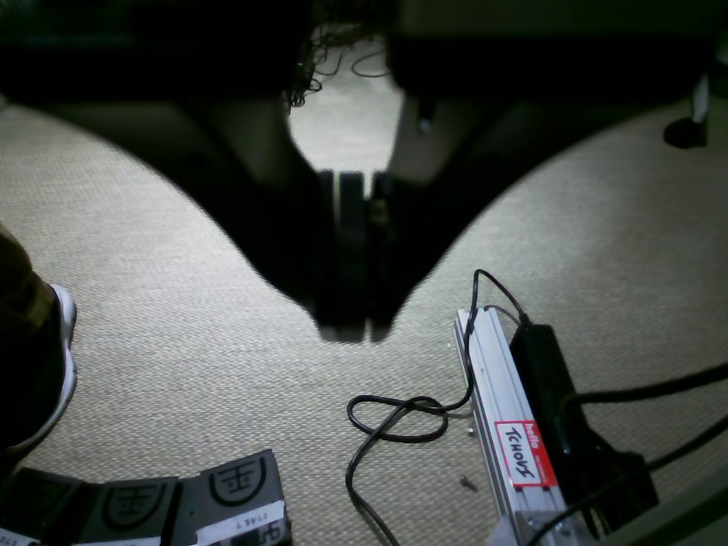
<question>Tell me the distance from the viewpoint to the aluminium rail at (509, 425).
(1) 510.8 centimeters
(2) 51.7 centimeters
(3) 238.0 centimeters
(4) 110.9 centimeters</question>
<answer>(2)</answer>
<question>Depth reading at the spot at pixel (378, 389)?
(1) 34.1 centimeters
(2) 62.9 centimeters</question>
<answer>(2)</answer>
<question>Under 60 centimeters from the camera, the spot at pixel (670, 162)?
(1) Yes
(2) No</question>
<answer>(2)</answer>
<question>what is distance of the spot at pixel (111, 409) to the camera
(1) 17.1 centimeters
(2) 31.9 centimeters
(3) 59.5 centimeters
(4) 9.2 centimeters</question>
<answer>(3)</answer>
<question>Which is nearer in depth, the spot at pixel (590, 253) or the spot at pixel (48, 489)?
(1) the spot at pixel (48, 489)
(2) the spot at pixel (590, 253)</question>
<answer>(1)</answer>
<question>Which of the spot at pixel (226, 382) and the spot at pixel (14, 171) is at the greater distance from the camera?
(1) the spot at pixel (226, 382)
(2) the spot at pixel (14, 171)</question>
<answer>(2)</answer>
